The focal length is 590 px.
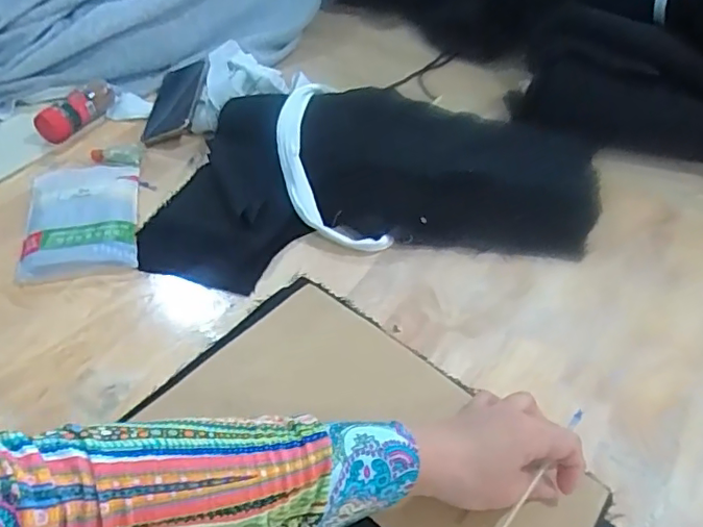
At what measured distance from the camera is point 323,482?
33.2 centimetres

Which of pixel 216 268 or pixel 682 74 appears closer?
pixel 216 268

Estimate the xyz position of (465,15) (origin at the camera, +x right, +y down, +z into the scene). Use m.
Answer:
(0.178, -0.388, 0.923)

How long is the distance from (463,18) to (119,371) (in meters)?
0.74

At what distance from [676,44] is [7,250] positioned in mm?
776

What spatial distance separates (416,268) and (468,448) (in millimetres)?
243

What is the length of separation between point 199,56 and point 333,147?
314mm

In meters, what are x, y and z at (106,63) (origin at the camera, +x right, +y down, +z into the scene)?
(-0.350, -0.287, 0.846)

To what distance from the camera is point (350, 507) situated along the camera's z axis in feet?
1.16

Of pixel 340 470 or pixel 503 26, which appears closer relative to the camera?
pixel 340 470

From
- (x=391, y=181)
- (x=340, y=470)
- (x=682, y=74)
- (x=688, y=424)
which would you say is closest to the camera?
(x=340, y=470)

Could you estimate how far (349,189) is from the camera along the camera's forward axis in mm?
620

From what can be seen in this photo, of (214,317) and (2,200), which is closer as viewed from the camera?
(214,317)

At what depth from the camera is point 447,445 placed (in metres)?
0.38

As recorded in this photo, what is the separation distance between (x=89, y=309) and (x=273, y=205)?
7.90 inches

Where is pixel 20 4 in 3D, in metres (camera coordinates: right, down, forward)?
(-0.462, -0.361, 0.824)

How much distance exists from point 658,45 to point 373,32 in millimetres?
433

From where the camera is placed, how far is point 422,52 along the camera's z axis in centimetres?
92.4

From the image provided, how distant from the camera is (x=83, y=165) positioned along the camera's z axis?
0.71m

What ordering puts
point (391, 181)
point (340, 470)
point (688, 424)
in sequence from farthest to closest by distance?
1. point (391, 181)
2. point (688, 424)
3. point (340, 470)

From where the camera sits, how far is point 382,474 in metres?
0.35

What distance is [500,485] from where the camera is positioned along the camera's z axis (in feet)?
1.24

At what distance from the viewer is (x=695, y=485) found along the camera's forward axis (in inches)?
17.27
